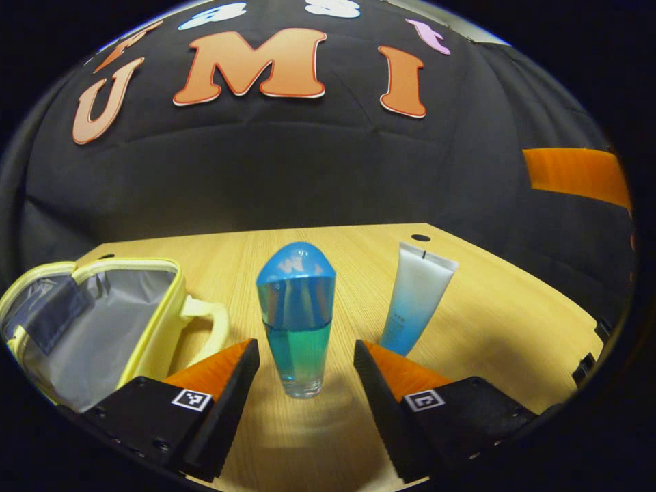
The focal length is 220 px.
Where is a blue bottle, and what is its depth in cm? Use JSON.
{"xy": [296, 307], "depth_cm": 9.5}
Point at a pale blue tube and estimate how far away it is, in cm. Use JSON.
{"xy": [415, 298], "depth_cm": 14.7}
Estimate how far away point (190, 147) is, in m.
0.44
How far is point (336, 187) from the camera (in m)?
0.58
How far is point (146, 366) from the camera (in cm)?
11.2
